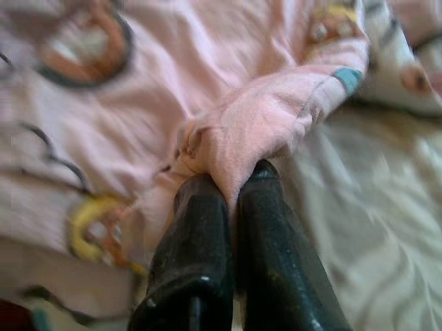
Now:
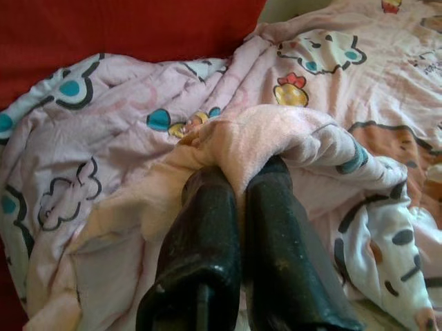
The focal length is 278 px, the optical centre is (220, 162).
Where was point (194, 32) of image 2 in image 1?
out of view
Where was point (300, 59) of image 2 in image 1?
out of view
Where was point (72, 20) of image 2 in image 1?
out of view
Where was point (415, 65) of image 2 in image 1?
out of view
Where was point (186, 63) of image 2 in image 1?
out of view
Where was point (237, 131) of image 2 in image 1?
moved
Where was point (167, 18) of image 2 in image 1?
out of view
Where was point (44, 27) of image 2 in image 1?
out of view
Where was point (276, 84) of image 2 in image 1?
out of view
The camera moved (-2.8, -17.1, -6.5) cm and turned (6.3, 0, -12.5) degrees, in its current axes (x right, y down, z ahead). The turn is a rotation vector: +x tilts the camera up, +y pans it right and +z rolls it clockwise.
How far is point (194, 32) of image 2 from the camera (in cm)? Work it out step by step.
Match in image 1: out of view, so can't triangulate
Depth ~ 55.1 cm
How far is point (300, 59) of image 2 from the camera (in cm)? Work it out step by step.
Match in image 1: out of view, so can't triangulate
Depth ~ 62.2 cm
